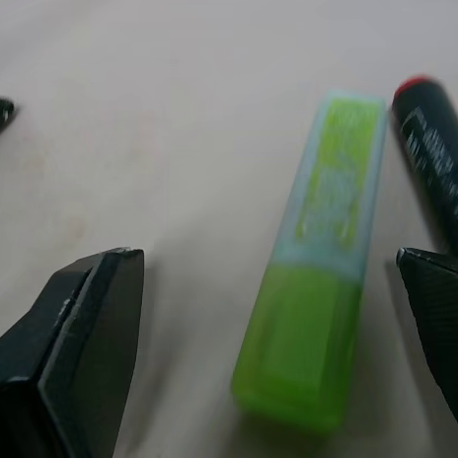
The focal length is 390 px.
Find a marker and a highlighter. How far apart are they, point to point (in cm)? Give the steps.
Marker: at (454, 183), depth ≈ 10.8 cm
Highlighter: at (317, 281), depth ≈ 8.7 cm
Gap across the image ≈ 4.9 cm
Depth gap = 10.8 − 8.7 = 2.1 cm
Distance = √(gap across the image² + depth gap²) = √(4.9² + 2.1²) = 5.3 cm
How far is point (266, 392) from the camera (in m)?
0.075
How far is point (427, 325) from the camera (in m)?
0.081
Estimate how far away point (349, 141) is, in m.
0.113
